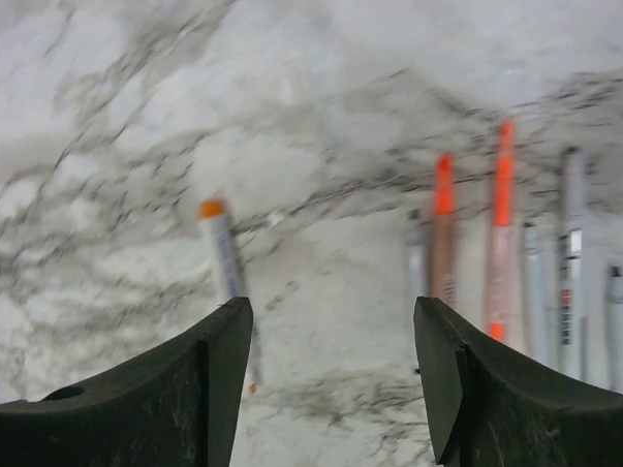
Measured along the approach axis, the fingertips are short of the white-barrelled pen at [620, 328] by 26 millimeters.
